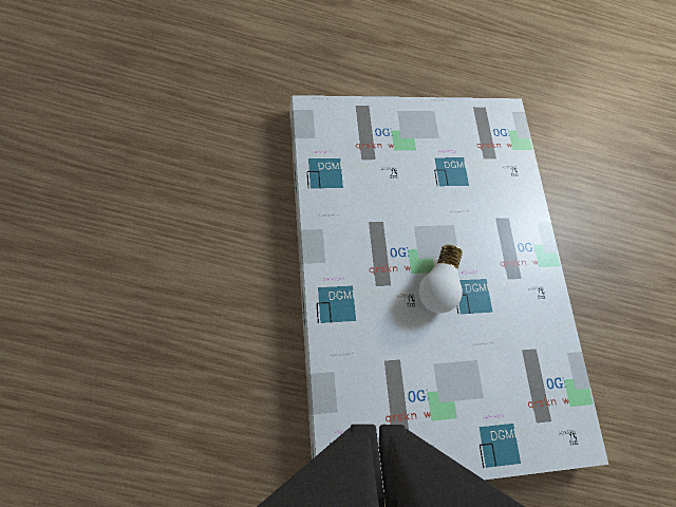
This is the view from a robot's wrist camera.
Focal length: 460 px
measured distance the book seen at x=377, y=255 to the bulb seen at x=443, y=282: 0.042 meters
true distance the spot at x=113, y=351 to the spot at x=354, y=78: 0.227 meters
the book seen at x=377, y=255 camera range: 0.260 meters
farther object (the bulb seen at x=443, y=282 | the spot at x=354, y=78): the spot at x=354, y=78
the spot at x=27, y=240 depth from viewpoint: 0.252 meters
